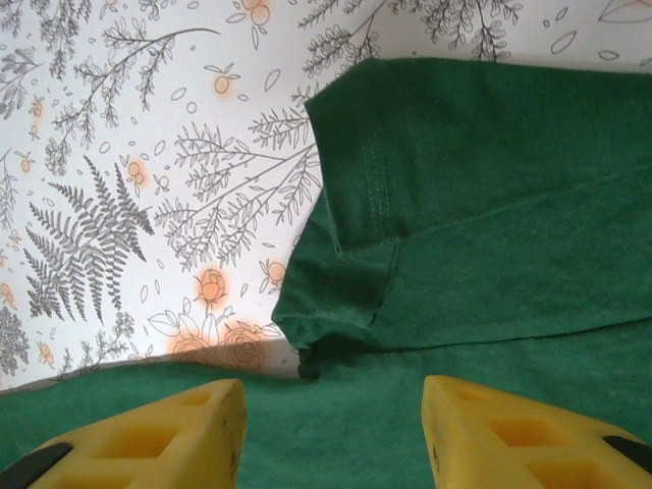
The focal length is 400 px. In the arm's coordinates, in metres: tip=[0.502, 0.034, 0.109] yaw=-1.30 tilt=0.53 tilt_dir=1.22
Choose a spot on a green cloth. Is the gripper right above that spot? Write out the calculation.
Green cloth: pixel (474, 247)
Where the gripper would land: (418, 299)
Gap right in the image: about 0.022 m
Gap up in the image: about 0.024 m
Image right, in the arm's axes = (cos(yaw), sin(yaw)) = (cos(-1.30), sin(-1.30)) = (0.267, -0.964)
Image up, in the arm's axes = (-sin(yaw), cos(yaw)) = (0.964, 0.267)
Move = gap right * image right + gap up * image up = 0.022 * (0.267, -0.964) + 0.024 * (0.964, 0.267) = (0.029, -0.015) m
Goal = tip + move = (0.502, 0.034) + (0.029, -0.015) = (0.531, 0.019) m
Length of the move = sqrt(0.029^2 + (-0.015)^2) = 0.033 m
Lined up (within 0.02 m)? 0.033 >= 0.02, so no
